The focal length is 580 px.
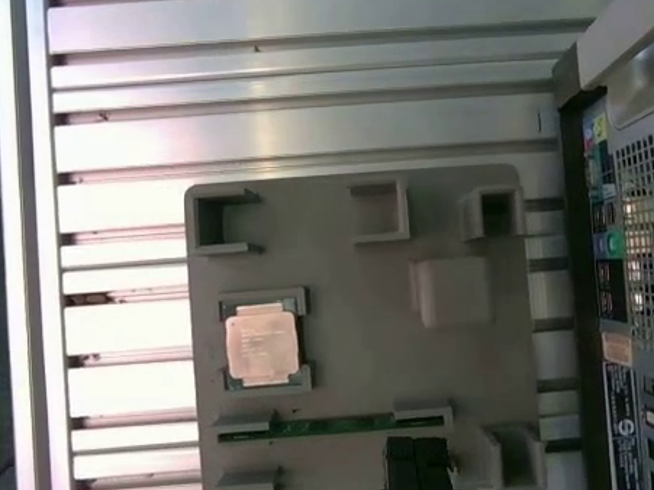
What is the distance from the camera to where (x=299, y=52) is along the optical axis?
0.39 m

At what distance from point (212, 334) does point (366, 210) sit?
4.93 inches

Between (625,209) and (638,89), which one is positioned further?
(625,209)

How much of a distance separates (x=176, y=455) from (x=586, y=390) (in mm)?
266

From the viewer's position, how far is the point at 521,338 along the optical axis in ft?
1.19

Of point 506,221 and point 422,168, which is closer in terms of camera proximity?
point 506,221

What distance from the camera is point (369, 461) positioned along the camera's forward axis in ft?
1.19

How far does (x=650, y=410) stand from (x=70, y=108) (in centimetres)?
40.8

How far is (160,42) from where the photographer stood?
392mm

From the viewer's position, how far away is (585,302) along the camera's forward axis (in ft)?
1.15

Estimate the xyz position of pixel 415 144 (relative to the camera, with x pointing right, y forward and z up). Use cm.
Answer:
(5.9, 37.7, 6.7)

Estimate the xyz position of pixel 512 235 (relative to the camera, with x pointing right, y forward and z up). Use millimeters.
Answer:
(121, 364, 6)

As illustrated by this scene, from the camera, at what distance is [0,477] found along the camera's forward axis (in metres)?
1.24

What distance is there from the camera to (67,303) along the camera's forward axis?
393mm

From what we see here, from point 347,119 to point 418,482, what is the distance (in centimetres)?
28.9

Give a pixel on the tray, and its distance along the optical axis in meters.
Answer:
(354,250), 0.370 meters

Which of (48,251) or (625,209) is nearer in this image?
(625,209)

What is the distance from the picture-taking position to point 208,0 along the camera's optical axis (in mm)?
391
